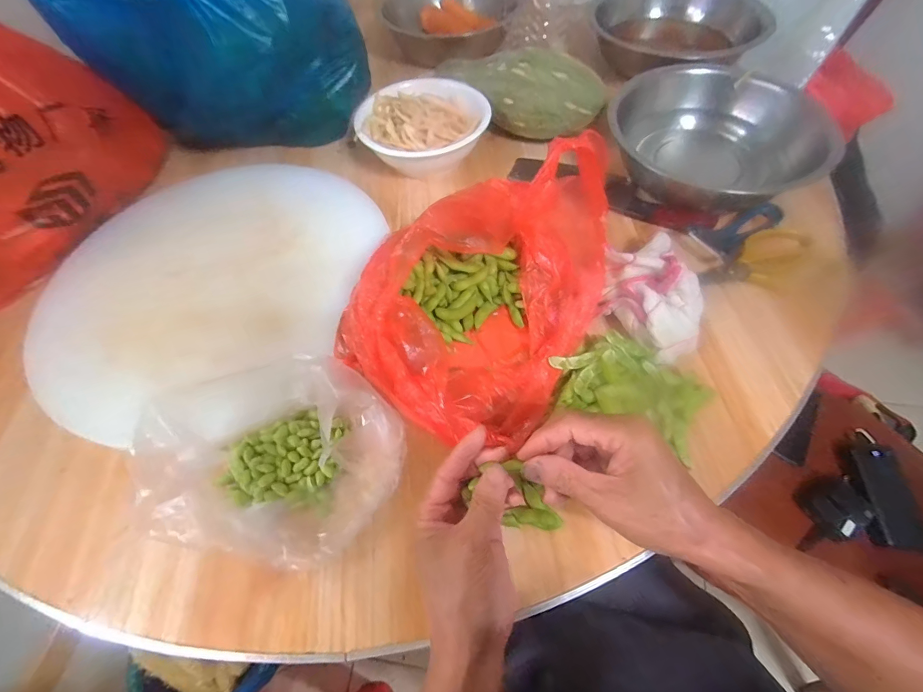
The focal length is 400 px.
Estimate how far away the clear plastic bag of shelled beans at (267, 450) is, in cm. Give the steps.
Opposite edges: (131, 452), (406, 452)
True size ~ 24.3 cm
Apparent size = 406 - 131 = 275 px
Distance from the camera = focal length * true size / apparent size = 400 * 24.3 / 275 = 35.3 cm
